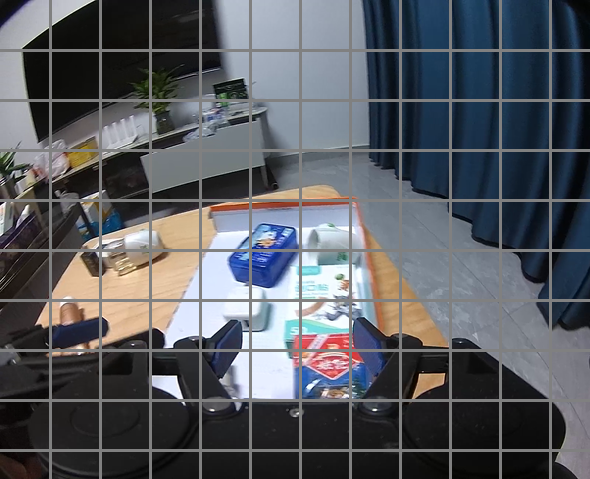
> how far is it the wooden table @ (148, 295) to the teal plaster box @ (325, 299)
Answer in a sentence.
The wooden table @ (148, 295) and the teal plaster box @ (325, 299) are 9.7 in apart.
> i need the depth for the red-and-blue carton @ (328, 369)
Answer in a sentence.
Measured from the camera, the red-and-blue carton @ (328, 369) is 7.2 in away.
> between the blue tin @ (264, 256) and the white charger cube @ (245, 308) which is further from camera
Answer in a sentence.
Of the blue tin @ (264, 256) and the white charger cube @ (245, 308), the one sitting further away is the blue tin.
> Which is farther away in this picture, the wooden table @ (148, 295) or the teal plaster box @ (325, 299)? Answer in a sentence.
Out of the wooden table @ (148, 295) and the teal plaster box @ (325, 299), the one further from the camera is the wooden table.
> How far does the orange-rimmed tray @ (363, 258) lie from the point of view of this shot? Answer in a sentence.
From the lens, the orange-rimmed tray @ (363, 258) is about 11.8 in away.
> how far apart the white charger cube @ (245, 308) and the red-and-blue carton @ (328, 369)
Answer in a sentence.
A string stretched from the white charger cube @ (245, 308) to the red-and-blue carton @ (328, 369) would measure 4.3 in.
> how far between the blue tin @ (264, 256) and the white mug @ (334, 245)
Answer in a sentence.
The blue tin @ (264, 256) and the white mug @ (334, 245) sit about 3.2 in from each other.
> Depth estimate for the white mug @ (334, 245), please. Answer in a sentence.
Seen from the camera, the white mug @ (334, 245) lies at a depth of 12.1 in.
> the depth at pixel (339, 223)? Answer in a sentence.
In this image, the depth of pixel (339, 223) is roughly 15.7 in.
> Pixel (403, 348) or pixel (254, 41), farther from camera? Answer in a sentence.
Comparing pixel (403, 348) with pixel (254, 41), the object at greater depth is pixel (254, 41).
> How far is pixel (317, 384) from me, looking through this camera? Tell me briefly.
Pixel (317, 384) has a depth from the camera of 6.9 in.
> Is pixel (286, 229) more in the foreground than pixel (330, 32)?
yes
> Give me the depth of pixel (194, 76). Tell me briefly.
Pixel (194, 76) appears at a camera distance of 51.1 in.
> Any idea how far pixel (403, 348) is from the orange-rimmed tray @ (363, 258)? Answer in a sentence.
A string stretched from pixel (403, 348) to the orange-rimmed tray @ (363, 258) would measure 8.7 in.
